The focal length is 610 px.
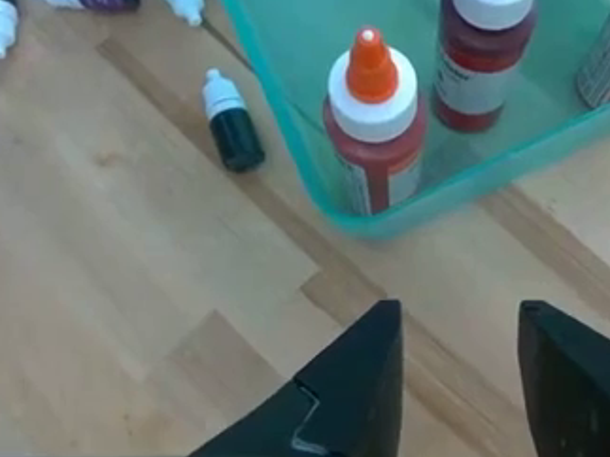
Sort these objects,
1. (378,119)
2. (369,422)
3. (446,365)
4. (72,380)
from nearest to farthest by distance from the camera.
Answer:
(369,422) → (378,119) → (446,365) → (72,380)

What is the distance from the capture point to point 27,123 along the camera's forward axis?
0.31m

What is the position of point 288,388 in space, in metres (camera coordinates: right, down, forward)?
(-0.002, 0.019, 0.075)

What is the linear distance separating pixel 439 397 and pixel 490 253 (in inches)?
2.57

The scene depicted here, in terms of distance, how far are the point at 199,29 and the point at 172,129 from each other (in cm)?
5.3

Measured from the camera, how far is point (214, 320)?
0.27 metres

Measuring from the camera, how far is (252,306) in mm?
272

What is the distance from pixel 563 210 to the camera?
0.26m

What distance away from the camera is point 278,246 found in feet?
0.91

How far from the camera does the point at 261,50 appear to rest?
302 mm

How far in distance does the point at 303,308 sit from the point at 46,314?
0.11 m

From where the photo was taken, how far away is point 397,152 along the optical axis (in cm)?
20.0

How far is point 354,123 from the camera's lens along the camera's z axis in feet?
0.61

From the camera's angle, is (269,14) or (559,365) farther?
(269,14)

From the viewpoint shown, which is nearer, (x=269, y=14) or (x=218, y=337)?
(x=218, y=337)

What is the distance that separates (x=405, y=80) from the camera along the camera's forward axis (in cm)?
18.4

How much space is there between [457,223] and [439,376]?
67 mm

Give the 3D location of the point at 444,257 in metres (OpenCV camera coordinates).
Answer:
(0.061, 0.013, 0.264)

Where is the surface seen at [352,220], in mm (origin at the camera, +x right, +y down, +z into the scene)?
(18, -3, 223)

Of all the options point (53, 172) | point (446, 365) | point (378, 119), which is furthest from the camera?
point (53, 172)

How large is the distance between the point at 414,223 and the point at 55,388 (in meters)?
0.17

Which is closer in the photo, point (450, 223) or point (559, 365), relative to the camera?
point (559, 365)

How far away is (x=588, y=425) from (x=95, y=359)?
23.8cm
